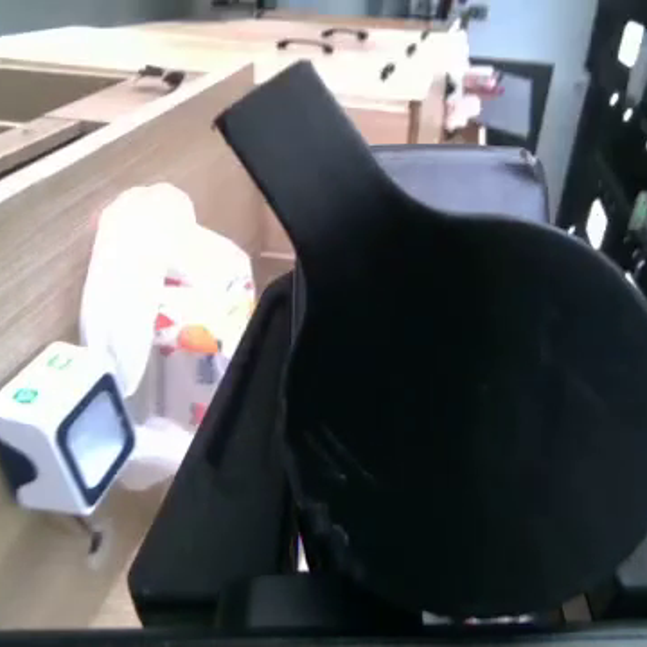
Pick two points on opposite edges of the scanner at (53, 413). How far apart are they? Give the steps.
True size ≈ 13.3 cm
Edges: (33, 359), (91, 511)
Apparent size = sqrt((91 - 33)^2 + (511 - 359)^2) = 163 px
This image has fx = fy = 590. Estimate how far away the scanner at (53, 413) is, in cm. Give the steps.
Depth = focal length * true size / apparent size = 590 * 13.3 / 163 = 48.1 cm
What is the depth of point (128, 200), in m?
0.530
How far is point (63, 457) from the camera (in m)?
0.453
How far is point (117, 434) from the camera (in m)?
0.518
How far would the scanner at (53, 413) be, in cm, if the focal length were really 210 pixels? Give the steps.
Depth = focal length * true size / apparent size = 210 * 13.3 / 163 = 17.1 cm
